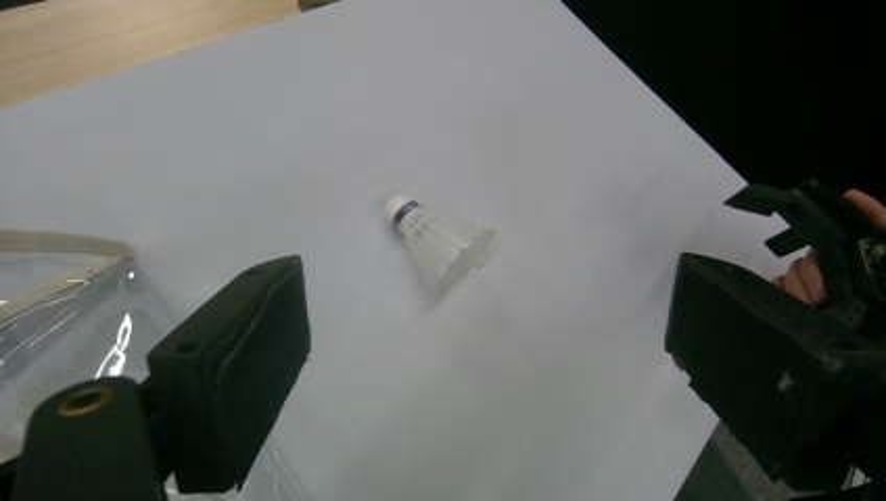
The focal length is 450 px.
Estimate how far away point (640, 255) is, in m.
0.41
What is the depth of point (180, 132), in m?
0.32
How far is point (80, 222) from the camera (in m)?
0.28
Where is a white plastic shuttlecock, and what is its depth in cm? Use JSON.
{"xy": [450, 243], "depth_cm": 29.6}
